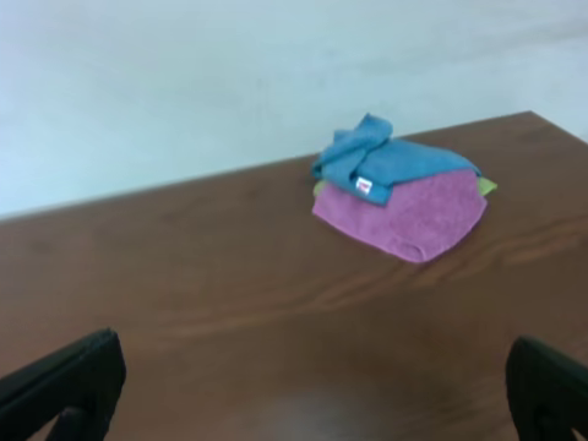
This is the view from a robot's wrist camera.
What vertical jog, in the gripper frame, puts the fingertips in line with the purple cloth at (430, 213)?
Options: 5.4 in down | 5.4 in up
5.4 in down
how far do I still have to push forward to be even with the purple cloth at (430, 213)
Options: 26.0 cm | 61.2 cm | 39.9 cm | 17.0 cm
39.9 cm
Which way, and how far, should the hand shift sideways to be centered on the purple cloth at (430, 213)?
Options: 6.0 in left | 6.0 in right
6.0 in right
